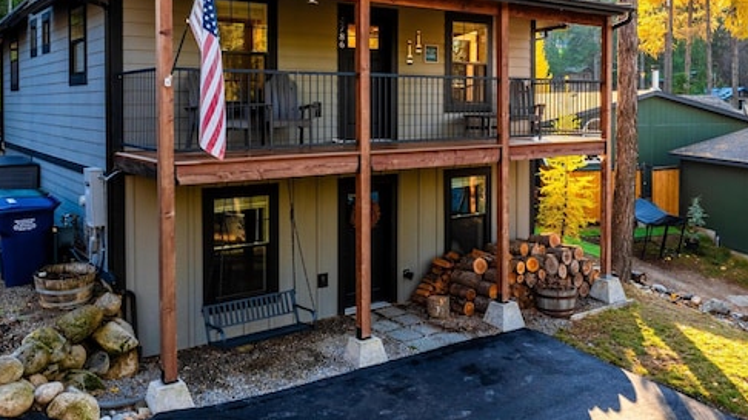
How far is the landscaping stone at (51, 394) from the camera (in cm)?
573.2
